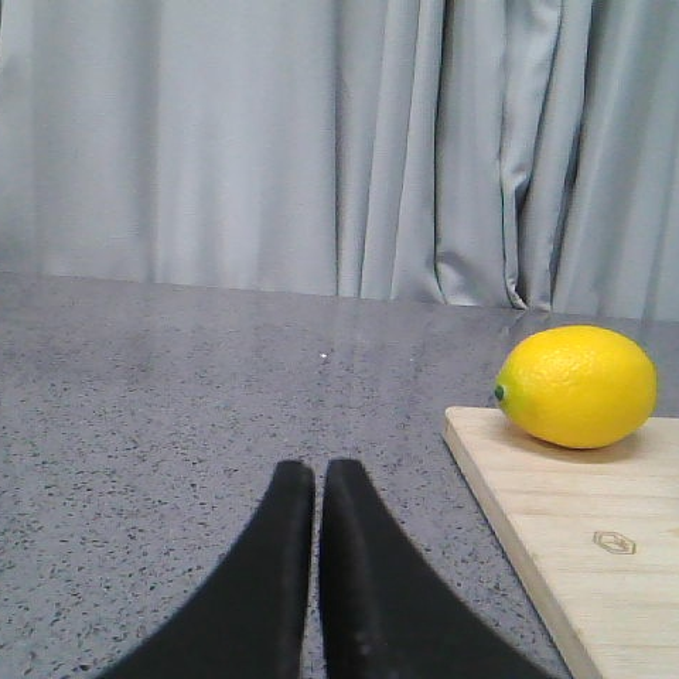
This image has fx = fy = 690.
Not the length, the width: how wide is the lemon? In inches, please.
3.3
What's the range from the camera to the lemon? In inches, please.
13.8
